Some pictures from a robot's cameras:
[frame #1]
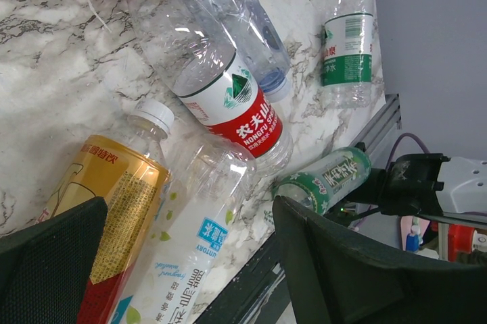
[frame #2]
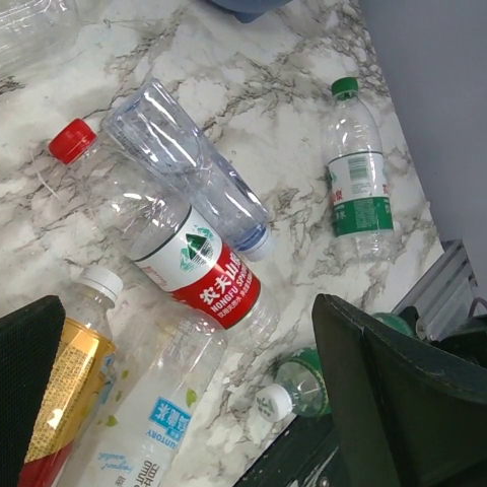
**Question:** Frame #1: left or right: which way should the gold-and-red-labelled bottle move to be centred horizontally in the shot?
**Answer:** right

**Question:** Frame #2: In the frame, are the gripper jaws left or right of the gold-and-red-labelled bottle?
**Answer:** right

